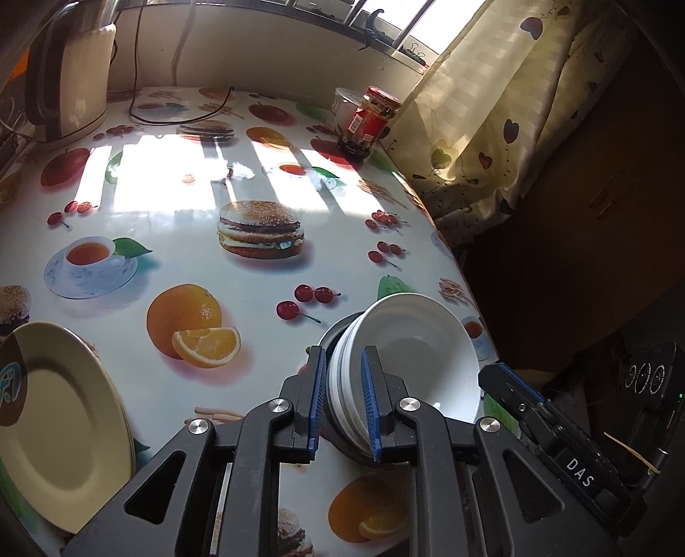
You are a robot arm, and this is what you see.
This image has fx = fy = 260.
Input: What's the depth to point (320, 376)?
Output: Roughly 9.7 centimeters
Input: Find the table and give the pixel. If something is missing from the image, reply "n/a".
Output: (171, 193)
